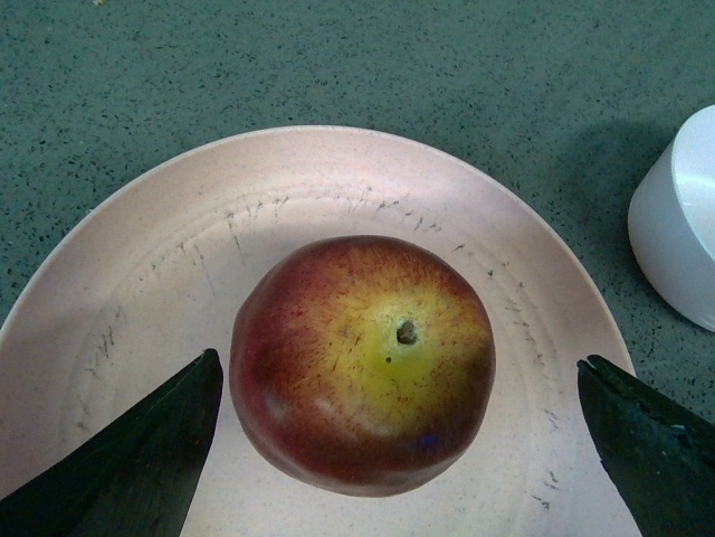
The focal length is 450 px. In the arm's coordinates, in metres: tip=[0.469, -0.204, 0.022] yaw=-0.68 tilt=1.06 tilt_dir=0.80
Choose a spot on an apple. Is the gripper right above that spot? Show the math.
Apple: at (361, 368)
Where the gripper would land: (390, 375)
Offset right in the image ~ -0.008 m
Offset up in the image ~ 0.002 m
Image right, in the arm's axes = (cos(yaw), sin(yaw)) = (cos(-0.68), sin(-0.68)) = (0.778, -0.629)
Image up, in the arm's axes = (-sin(yaw), cos(yaw)) = (0.629, 0.778)
Move = offset right * image right + offset up * image up = -0.008 * (0.778, -0.629) + 0.002 * (0.629, 0.778) = (-0.005, 0.007) m
Goal = tip + move = (0.469, -0.204) + (-0.005, 0.007) = (0.464, -0.197) m
Length of the move = sqrt((-0.005)**2 + 0.007**2) = 0.009 m
Lined up (within 0.02 m)? 0.009 < 0.02, so yes
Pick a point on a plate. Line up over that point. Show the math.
Plate: at (145, 285)
Where the gripper would land: (390, 375)
Offset right in the image ~ -0.081 m
Offset up in the image ~ 0.051 m
Image right, in the arm's axes = (cos(yaw), sin(yaw)) = (cos(-0.68), sin(-0.68)) = (0.778, -0.629)
Image up, in the arm's axes = (-sin(yaw), cos(yaw)) = (0.629, 0.778)
Move = offset right * image right + offset up * image up = -0.081 * (0.778, -0.629) + 0.051 * (0.629, 0.778) = (-0.031, 0.091) m
Goal = tip + move = (0.469, -0.204) + (-0.031, 0.091) = (0.438, -0.113) m
Length of the move = sqrt((-0.031)**2 + 0.091**2) = 0.096 m
Already lined up (within 0.02 m)? 0.096 >= 0.02, so no
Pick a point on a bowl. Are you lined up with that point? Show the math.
Bowl: at (671, 212)
Where the gripper would land: (390, 375)
Offset right in the image ~ 0.128 m
Offset up in the image ~ 0.085 m
Image right, in the arm's axes = (cos(yaw), sin(yaw)) = (cos(-0.68), sin(-0.68)) = (0.778, -0.629)
Image up, in the arm's axes = (-sin(yaw), cos(yaw)) = (0.629, 0.778)
Move = offset right * image right + offset up * image up = 0.128 * (0.778, -0.629) + 0.085 * (0.629, 0.778) = (0.153, -0.014) m
Goal = tip + move = (0.469, -0.204) + (0.153, -0.014) = (0.622, -0.218) m
Length of the move = sqrt(0.153**2 + (-0.014)**2) = 0.154 m
Lined up (within 0.02 m)? 0.154 >= 0.02, so no
